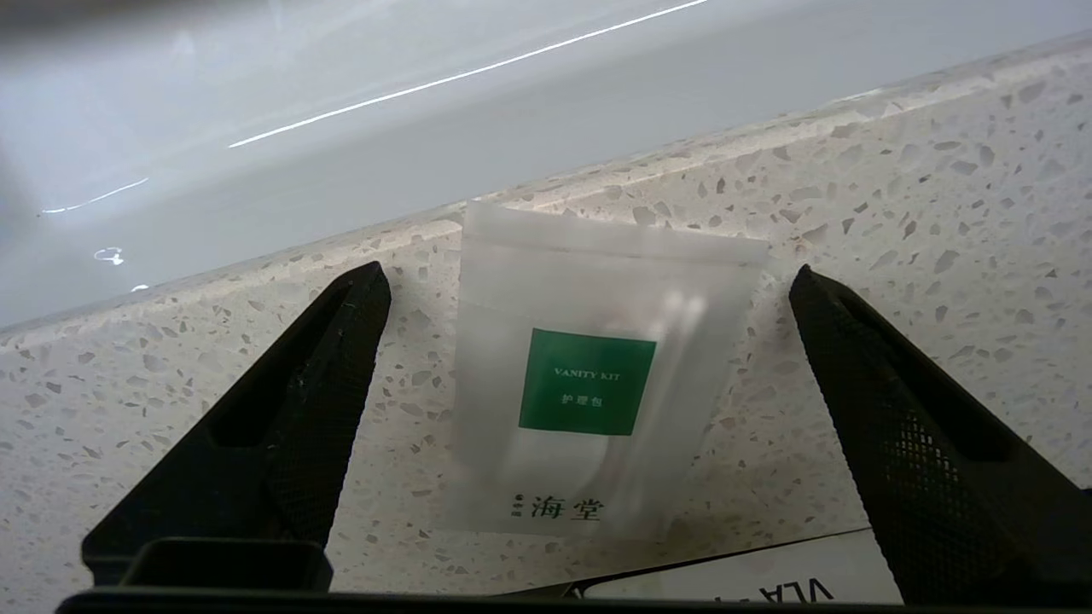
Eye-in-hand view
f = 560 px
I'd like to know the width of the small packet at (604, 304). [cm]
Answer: 6.7 cm
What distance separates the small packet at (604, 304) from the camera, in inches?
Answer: 5.1 in
